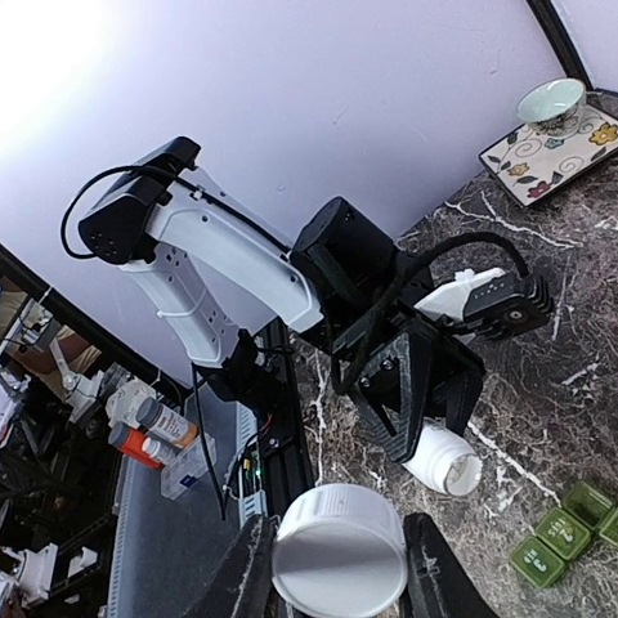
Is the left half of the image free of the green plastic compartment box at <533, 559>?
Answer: yes
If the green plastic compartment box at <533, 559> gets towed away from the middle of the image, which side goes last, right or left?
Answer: left
